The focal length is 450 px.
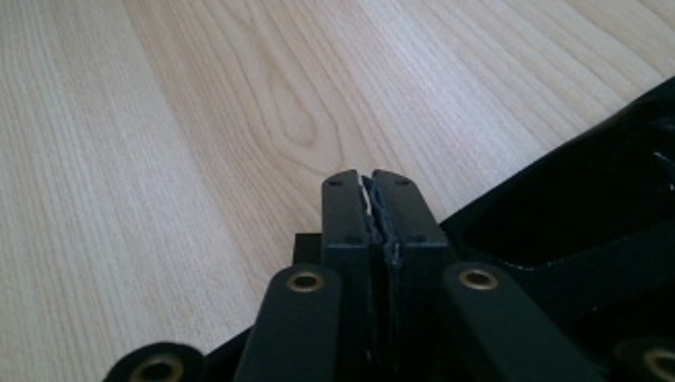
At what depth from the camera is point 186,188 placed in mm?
136

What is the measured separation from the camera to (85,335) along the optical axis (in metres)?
0.120

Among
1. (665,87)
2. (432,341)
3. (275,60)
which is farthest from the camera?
(275,60)

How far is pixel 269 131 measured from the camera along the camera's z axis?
0.142 meters

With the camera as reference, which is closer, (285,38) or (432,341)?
(432,341)

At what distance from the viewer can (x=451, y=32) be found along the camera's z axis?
0.499 ft

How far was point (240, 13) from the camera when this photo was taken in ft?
0.537

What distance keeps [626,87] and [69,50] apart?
0.193m

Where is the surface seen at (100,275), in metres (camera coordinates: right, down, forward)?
(-0.068, 0.024, 0.126)

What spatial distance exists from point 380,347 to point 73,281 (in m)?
0.095

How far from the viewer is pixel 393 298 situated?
0.078m

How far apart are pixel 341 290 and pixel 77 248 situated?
0.098 metres

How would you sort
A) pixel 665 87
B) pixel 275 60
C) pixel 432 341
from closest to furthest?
pixel 432 341
pixel 665 87
pixel 275 60

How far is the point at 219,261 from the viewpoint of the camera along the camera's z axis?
0.413 feet

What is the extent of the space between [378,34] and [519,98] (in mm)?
51

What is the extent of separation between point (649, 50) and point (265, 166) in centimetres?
12.7

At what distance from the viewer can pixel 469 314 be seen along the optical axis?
0.203 ft

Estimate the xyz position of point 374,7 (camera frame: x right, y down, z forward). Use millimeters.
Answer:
(13, -66, 159)

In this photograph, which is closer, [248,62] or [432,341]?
[432,341]

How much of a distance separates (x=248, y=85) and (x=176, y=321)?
0.254 ft

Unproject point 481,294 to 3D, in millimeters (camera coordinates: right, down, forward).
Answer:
(21, 15, 66)

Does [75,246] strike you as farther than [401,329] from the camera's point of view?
Yes

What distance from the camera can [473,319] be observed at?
61 millimetres
